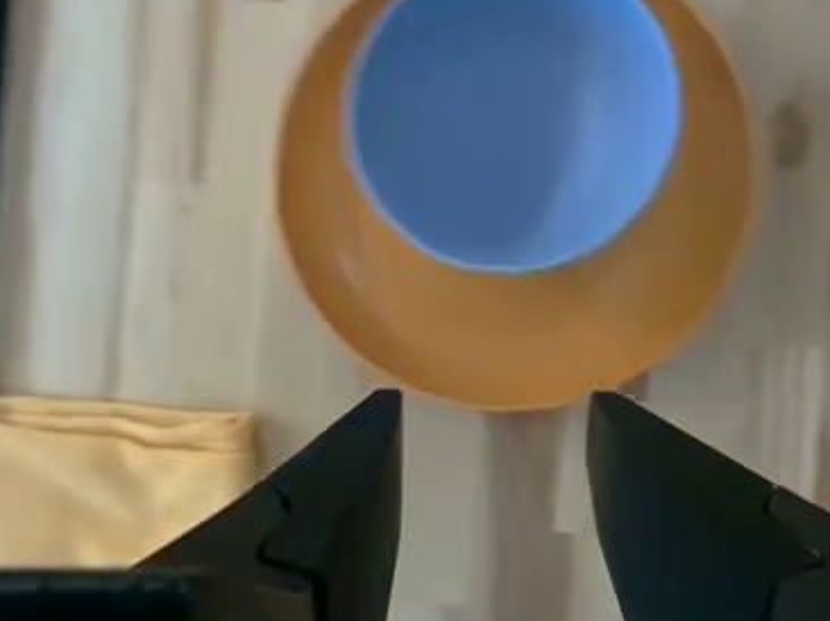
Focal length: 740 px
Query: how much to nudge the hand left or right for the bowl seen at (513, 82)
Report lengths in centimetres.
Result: right: 2.6
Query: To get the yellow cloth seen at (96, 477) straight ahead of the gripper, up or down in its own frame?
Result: down
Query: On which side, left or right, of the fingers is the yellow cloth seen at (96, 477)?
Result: left
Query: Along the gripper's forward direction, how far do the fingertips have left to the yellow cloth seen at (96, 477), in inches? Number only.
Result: 10.5
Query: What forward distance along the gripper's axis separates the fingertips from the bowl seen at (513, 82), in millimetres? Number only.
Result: 295
